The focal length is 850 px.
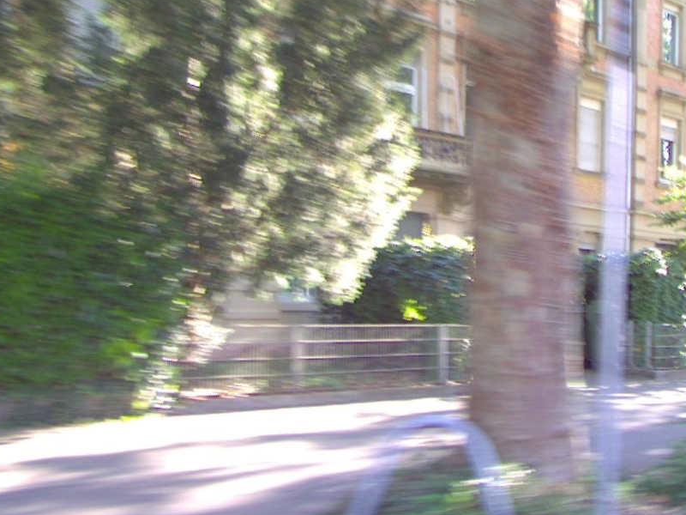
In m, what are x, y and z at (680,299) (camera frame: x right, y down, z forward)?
(6.72, 0.79, 16.45)

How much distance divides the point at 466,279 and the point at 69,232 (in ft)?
18.2

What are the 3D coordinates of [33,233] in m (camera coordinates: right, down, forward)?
(-3.10, -0.22, 8.86)

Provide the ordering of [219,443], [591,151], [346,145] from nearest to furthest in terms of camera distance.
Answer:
[219,443] < [346,145] < [591,151]

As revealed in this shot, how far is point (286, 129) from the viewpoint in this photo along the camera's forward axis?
10408mm

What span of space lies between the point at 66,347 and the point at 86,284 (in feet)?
2.22

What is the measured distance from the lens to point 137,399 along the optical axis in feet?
30.9

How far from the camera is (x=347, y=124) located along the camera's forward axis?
36.5 ft

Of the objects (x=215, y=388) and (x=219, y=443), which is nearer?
(x=219, y=443)

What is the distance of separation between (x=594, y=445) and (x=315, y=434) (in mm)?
2786

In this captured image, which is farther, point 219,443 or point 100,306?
point 100,306

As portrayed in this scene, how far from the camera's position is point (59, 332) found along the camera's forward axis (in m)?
9.07

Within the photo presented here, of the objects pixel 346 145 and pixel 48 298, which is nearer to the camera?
pixel 48 298

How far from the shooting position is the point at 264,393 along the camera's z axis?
10.6 meters

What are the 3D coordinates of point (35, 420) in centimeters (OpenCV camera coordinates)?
(-313, 161, 889)

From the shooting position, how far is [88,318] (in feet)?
30.1

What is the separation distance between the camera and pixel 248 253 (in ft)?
36.6

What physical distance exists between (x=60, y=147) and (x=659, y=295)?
11.4 metres

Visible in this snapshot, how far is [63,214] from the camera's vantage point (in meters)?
8.91

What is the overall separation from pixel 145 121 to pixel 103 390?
299 cm

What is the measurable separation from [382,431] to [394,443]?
62 centimetres

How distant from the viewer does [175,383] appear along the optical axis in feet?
37.2

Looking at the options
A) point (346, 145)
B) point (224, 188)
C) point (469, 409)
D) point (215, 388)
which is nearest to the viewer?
point (469, 409)
